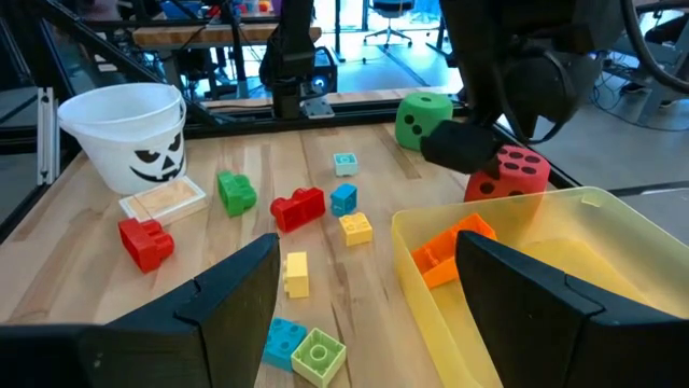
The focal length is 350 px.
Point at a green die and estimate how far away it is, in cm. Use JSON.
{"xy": [424, 109], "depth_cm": 56.1}
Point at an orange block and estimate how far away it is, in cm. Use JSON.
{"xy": [434, 257], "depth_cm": 35.4}
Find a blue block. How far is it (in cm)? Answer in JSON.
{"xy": [285, 333], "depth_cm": 29.4}
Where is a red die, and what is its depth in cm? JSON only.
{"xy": [524, 167], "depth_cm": 40.6}
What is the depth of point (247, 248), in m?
0.09
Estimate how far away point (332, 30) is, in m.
4.57
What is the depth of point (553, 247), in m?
0.41
